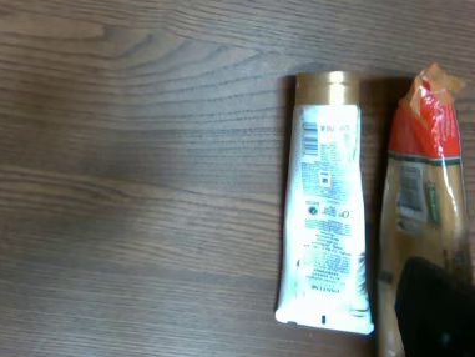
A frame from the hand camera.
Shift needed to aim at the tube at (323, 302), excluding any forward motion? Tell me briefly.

Slide 11.6 cm right and 18.8 cm down.

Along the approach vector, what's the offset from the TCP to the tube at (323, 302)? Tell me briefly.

That'd be 16.0 cm.

